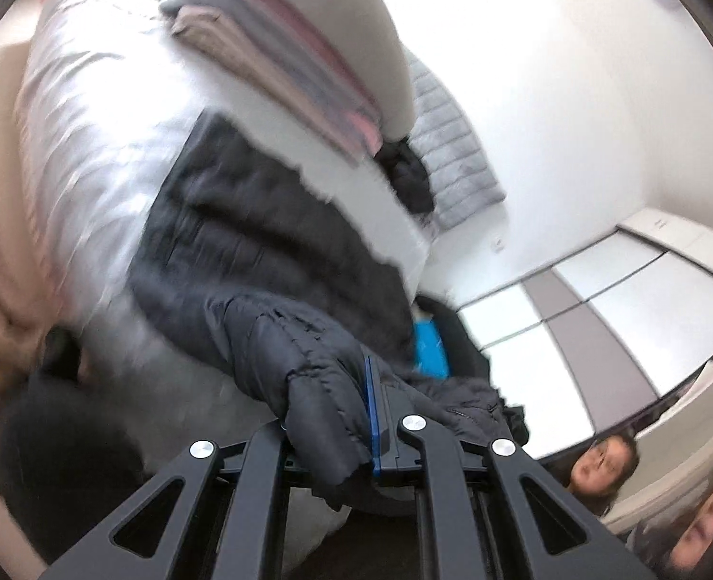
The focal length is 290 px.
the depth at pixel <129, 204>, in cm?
about 22.1 cm
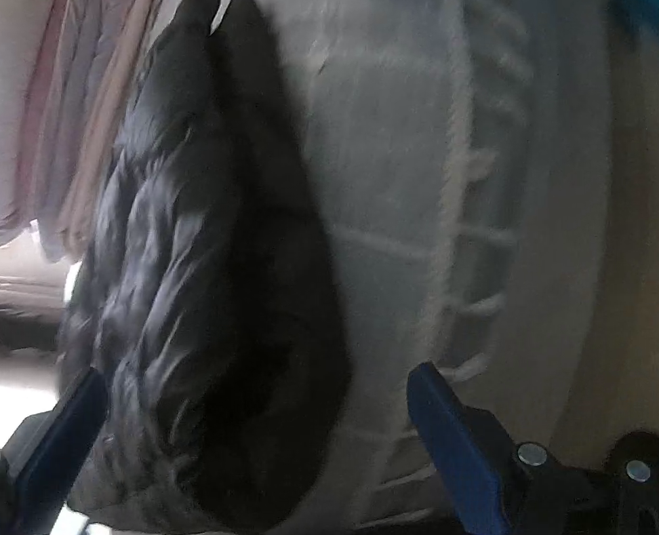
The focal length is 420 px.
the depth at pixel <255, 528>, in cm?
about 13.6 cm
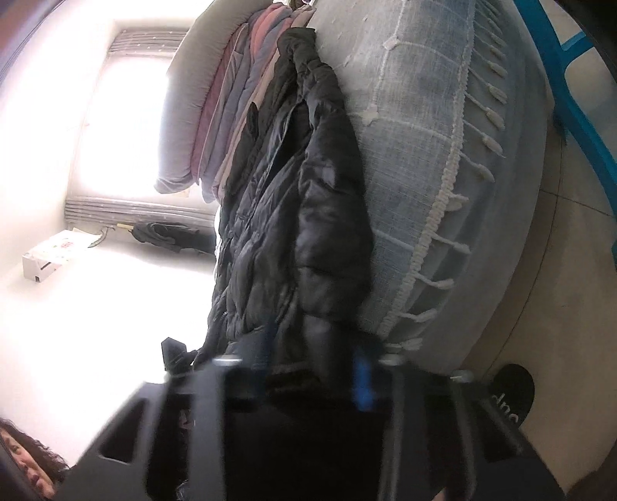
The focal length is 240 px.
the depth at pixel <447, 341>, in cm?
about 16.3 cm
